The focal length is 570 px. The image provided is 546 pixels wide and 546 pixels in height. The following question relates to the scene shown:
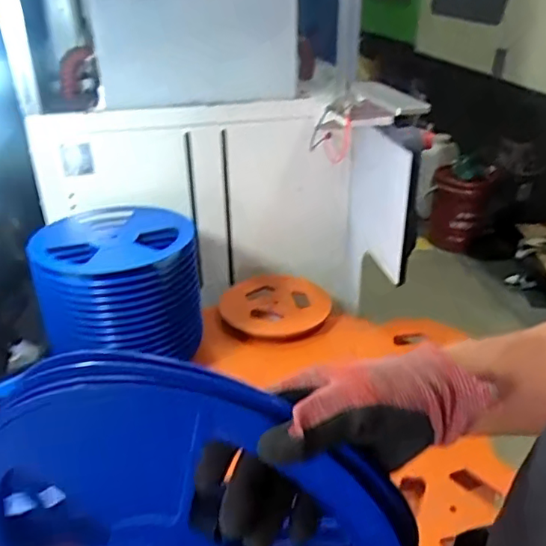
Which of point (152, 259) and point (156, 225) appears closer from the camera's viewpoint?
point (152, 259)

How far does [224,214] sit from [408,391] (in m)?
1.34

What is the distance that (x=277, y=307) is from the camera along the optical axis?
139.3 centimetres

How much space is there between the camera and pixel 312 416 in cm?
31.2

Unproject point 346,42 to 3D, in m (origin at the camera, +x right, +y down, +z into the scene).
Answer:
(0.175, -0.548, 1.347)

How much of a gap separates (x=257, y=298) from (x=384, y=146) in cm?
52.4

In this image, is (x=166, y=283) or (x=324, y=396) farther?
(x=166, y=283)

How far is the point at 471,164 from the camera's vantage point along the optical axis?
2716mm

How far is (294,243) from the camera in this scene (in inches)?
69.68

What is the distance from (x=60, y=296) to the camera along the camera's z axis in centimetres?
105.6

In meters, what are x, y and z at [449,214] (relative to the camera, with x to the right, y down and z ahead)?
(0.838, -0.279, 2.697)

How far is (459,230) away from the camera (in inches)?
106.08

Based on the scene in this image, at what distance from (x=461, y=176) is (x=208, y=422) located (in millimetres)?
2610

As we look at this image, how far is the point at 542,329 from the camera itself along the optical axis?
1.260ft

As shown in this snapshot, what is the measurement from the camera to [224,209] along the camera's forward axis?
1612 millimetres

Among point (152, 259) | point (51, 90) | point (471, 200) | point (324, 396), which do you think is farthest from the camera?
point (471, 200)

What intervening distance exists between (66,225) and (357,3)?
844mm

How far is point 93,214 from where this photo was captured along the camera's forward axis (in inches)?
49.39

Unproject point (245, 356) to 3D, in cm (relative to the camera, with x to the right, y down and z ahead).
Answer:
(-6.4, 19.4, 132.0)

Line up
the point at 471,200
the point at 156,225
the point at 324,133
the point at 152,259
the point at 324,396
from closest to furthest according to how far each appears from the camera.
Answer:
the point at 324,396 → the point at 152,259 → the point at 156,225 → the point at 324,133 → the point at 471,200

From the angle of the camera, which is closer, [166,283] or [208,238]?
[166,283]

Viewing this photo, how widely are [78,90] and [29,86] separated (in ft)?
0.47

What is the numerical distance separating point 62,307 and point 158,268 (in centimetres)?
19.8
